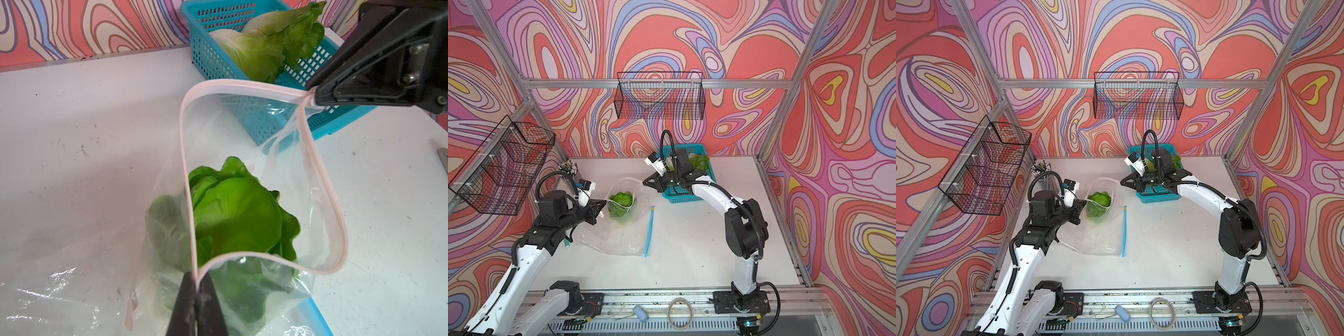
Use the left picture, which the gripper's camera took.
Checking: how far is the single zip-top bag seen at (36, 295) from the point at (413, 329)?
approx 48.4 cm
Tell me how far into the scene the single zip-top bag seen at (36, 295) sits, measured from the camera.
Approximately 23.5 cm.
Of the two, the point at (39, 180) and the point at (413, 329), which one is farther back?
Farther: the point at (413, 329)
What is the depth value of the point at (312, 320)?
Approximately 31.5 cm.
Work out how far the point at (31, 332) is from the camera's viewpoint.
I'd estimate 22.1 cm.
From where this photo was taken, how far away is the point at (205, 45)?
The depth is 42.0 cm.
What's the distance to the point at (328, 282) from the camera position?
35.0 cm from the camera.
